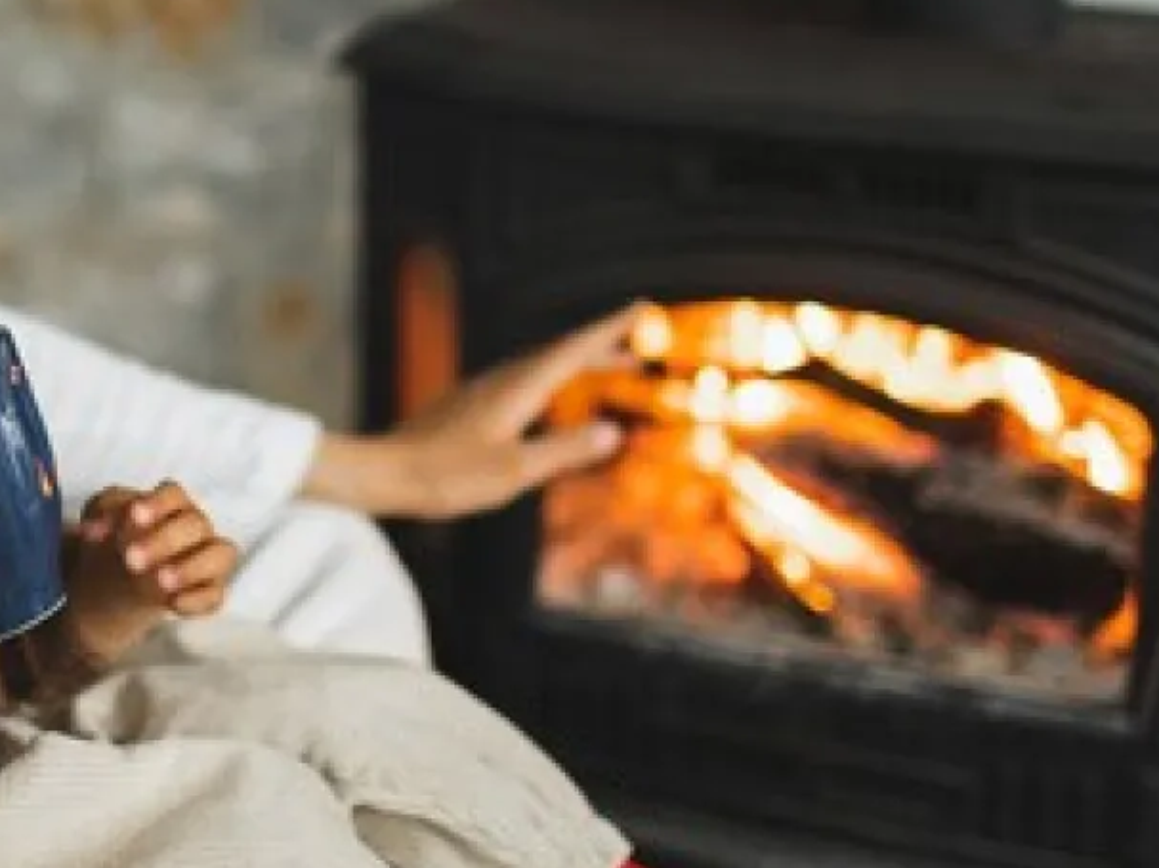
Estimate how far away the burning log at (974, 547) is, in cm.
209.4
